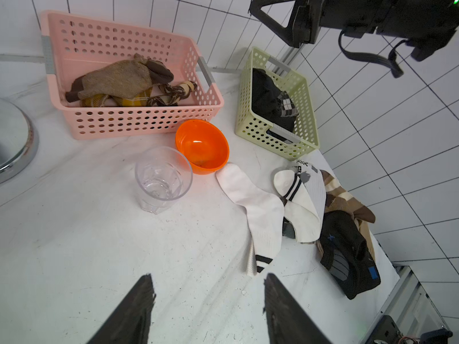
the white sock at (262, 203) depth estimate = 0.414 metres.
forward gap from the gripper tips along the gripper's pointing direction to the pale green basket at (252, 125) = 0.397 metres.
the white sock at (262, 203) side-to-side offset relative to the gripper = Right 0.130 metres.
